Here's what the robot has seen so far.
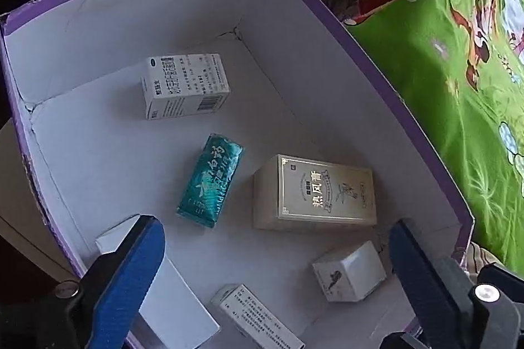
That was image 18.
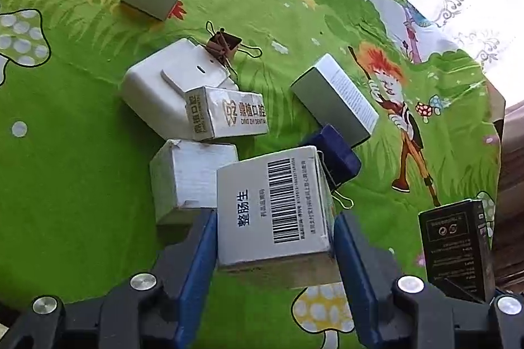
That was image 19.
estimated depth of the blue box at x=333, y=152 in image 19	27.6 cm
